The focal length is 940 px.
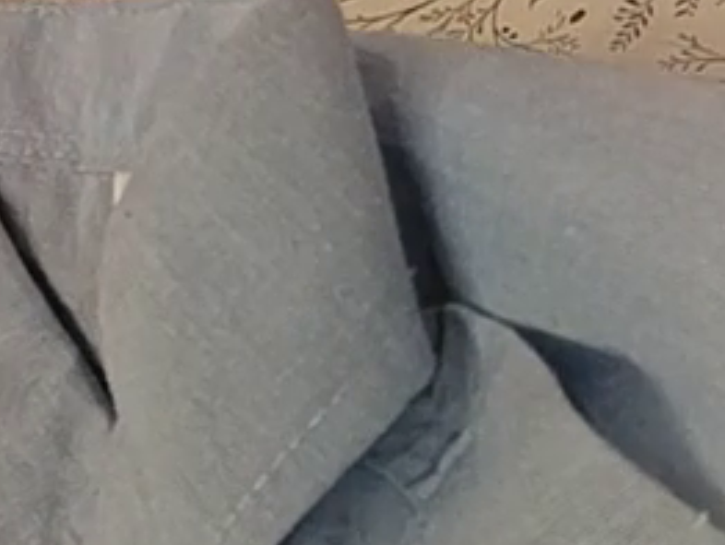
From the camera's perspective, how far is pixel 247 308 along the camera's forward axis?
101 millimetres

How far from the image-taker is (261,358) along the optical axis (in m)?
0.10

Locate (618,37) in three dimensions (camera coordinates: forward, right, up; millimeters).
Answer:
(421, 117, 111)

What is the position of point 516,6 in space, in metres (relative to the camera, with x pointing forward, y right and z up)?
(0.465, 0.075, 0.136)

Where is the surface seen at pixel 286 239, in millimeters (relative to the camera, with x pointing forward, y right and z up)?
(99, -8, 3)

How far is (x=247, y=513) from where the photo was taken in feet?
0.34

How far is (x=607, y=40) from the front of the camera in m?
0.42

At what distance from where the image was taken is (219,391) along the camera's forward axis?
0.10 m

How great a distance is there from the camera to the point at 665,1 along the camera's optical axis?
0.42 meters

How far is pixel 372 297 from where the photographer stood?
0.319ft

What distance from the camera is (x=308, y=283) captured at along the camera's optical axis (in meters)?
0.10

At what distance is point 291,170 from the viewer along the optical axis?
0.10 m
